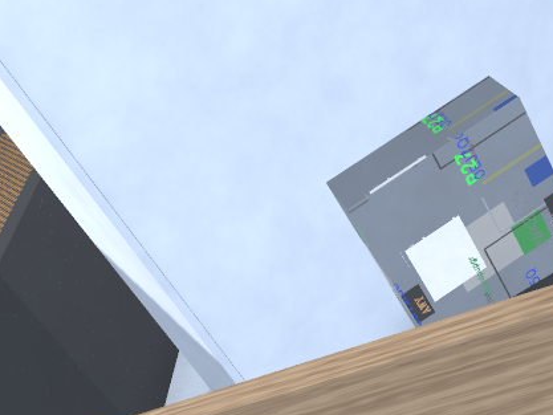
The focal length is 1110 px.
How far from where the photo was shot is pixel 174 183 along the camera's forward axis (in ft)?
3.02

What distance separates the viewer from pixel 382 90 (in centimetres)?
100.7

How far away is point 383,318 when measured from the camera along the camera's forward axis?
3.520 ft

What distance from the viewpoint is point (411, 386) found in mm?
620

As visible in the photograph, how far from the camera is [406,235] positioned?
917 millimetres

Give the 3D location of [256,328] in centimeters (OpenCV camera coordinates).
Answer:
(-1.7, 10.8, 99.9)

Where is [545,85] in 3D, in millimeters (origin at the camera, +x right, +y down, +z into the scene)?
(274, -124, 1110)

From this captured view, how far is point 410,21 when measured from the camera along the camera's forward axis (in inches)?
39.54

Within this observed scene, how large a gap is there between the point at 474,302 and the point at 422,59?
23.2 cm

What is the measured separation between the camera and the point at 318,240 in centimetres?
101.1

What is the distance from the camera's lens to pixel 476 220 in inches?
36.64

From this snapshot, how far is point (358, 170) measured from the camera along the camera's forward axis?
0.93 m

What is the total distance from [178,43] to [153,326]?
434 millimetres

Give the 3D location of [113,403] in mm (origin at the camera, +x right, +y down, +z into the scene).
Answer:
(-160, 194, 1122)
